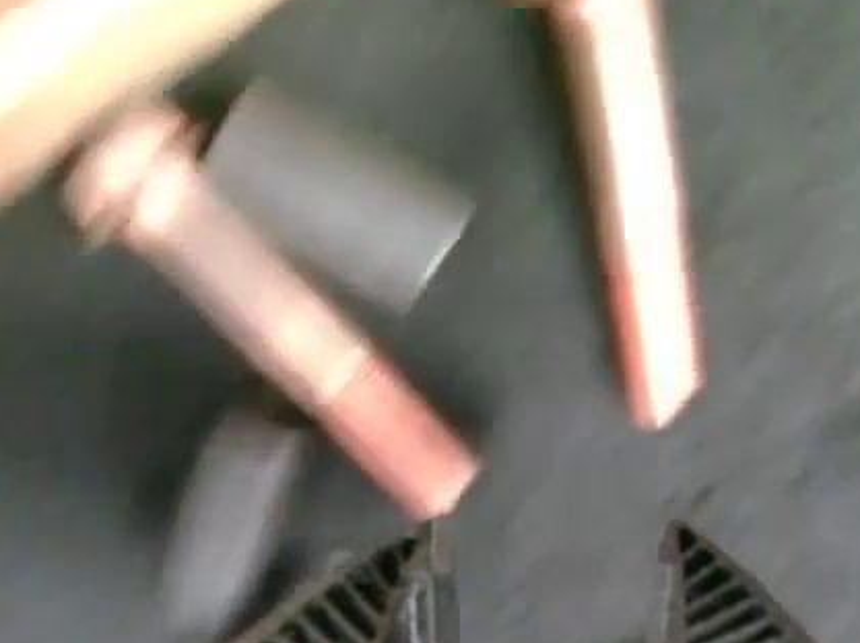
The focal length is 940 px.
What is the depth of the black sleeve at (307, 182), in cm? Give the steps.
Physical span ≈ 3.4 cm
Edge pixels: (217, 128), (441, 263)
Span in pixels = √((441 − 217)² + (263 − 128)²) = 262 px
Depth = focal length × physical span ÷ span in pixels = 940 × 3.4 ÷ 262 = 12.2 cm
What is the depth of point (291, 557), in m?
0.16
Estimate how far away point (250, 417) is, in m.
0.14
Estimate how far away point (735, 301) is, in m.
0.14
